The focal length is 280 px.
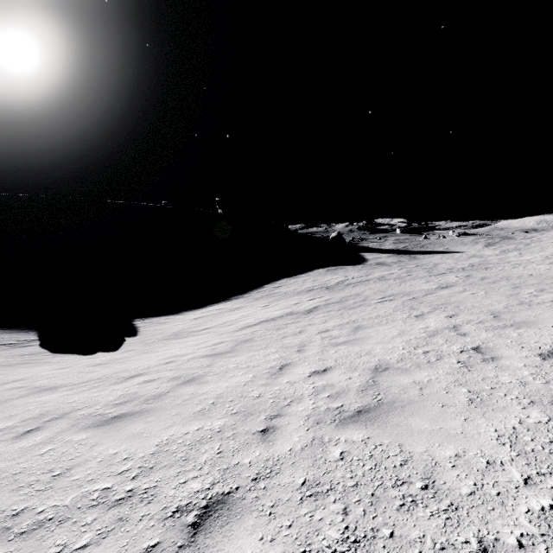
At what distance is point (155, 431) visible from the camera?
4.18 metres

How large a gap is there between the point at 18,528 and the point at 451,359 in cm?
654

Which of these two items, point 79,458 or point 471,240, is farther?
point 471,240

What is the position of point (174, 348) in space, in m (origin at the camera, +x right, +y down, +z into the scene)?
(-4.11, 2.92, 11.19)

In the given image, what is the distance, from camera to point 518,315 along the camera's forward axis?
7992 millimetres

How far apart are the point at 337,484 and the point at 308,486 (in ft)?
0.92

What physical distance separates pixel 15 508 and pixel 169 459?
4.89 ft

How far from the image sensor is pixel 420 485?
255 cm

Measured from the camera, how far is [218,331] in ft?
46.1

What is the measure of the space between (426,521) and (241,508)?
5.13 ft

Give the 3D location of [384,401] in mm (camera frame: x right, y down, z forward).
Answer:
(1629, 1891, 4188)

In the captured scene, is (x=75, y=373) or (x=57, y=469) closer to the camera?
(x=57, y=469)

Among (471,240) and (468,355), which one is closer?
(468,355)

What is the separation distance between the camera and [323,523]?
228cm

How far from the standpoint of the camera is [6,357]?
11.8 m

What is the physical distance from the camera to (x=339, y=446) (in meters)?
3.28

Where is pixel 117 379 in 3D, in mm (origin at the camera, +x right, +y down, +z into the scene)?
(-4209, 2741, 7340)

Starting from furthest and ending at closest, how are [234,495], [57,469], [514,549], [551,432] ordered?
[57,469]
[551,432]
[234,495]
[514,549]

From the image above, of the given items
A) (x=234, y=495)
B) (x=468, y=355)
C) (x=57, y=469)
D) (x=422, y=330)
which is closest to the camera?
(x=234, y=495)

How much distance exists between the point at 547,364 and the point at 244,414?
513 centimetres

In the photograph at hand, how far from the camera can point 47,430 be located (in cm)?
462

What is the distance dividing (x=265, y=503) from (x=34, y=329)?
21241 millimetres

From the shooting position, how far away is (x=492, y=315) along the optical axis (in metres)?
8.39
